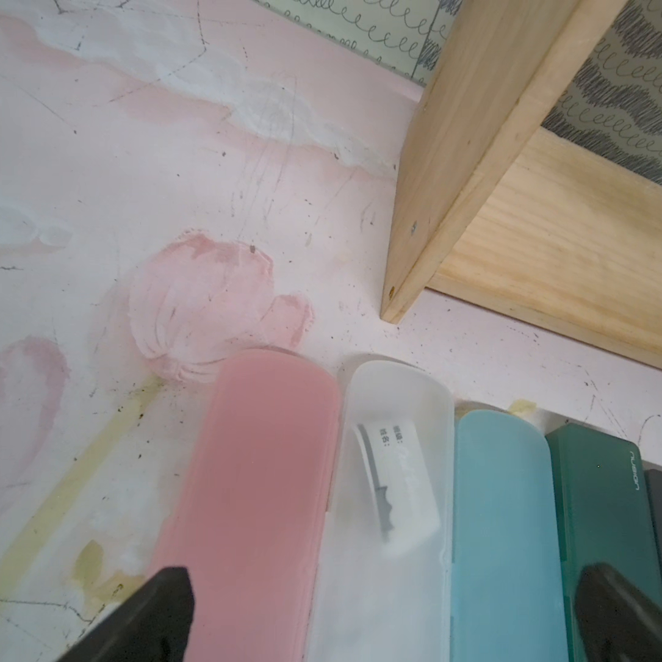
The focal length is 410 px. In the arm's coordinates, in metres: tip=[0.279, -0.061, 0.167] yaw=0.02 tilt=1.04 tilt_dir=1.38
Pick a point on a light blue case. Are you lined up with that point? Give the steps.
Light blue case: pixel (508, 654)
Where the gripper would land if lowered straight down: (294, 603)
Offset right in the image ≈ 0.122 m
Offset up in the image ≈ -0.022 m
Image right, in the arm's axes = (cos(yaw), sin(yaw)) = (cos(0.02), sin(0.02)) = (1.000, 0.020)
Image up, in the arm's axes = (-sin(yaw), cos(yaw)) = (-0.020, 1.000)
Move = offset right * image right + offset up * image up = 0.122 * (1.000, 0.020) + (-0.022) * (-0.020, 1.000) = (0.122, -0.020) m
Goal = tip + move = (0.279, -0.061) + (0.122, -0.020) = (0.401, -0.081) m
Distance to move = sqrt(0.122^2 + (-0.020)^2) = 0.124 m
Lined up (within 0.02 m)? 0.124 >= 0.02, so no
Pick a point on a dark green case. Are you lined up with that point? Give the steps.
Dark green case: pixel (601, 494)
Where the gripper would land if lowered straight down: (294, 603)
Offset right in the image ≈ 0.204 m
Offset up in the image ≈ 0.063 m
Image right, in the arm's axes = (cos(yaw), sin(yaw)) = (cos(0.02), sin(0.02)) = (1.000, 0.020)
Image up, in the arm's axes = (-sin(yaw), cos(yaw)) = (-0.020, 1.000)
Move = offset right * image right + offset up * image up = 0.204 * (1.000, 0.020) + 0.063 * (-0.020, 1.000) = (0.203, 0.067) m
Goal = tip + move = (0.279, -0.061) + (0.203, 0.067) = (0.482, 0.006) m
Distance to move = sqrt(0.203^2 + 0.067^2) = 0.214 m
Lined up (within 0.02 m)? 0.214 >= 0.02, so no
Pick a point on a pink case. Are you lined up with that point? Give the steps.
Pink case: pixel (243, 529)
Where the gripper would land if lowered straight down: (294, 603)
Offset right in the image ≈ -0.029 m
Offset up in the image ≈ 0.030 m
Image right, in the arm's axes = (cos(yaw), sin(yaw)) = (cos(0.02), sin(0.02)) = (1.000, 0.020)
Image up, in the arm's axes = (-sin(yaw), cos(yaw)) = (-0.020, 1.000)
Move = offset right * image right + offset up * image up = -0.029 * (1.000, 0.020) + 0.030 * (-0.020, 1.000) = (-0.030, 0.029) m
Goal = tip + move = (0.279, -0.061) + (-0.030, 0.029) = (0.249, -0.032) m
Distance to move = sqrt((-0.030)^2 + 0.029^2) = 0.042 m
Lined up (within 0.02 m)? 0.042 >= 0.02, so no
